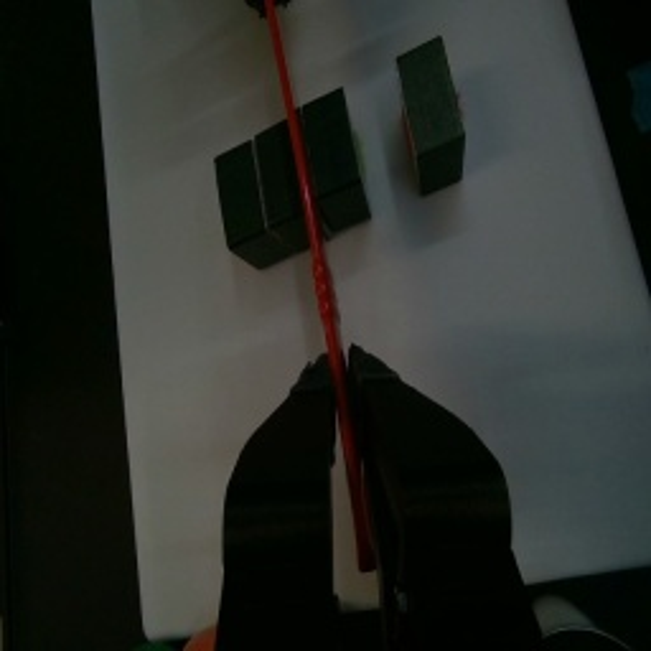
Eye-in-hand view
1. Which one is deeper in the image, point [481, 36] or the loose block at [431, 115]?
point [481, 36]
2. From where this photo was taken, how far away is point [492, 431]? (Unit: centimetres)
18 cm
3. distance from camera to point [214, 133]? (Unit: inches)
10 in
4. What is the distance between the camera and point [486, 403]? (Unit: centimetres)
18 cm
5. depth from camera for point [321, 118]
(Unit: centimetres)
18 cm
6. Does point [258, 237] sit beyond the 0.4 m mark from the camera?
no
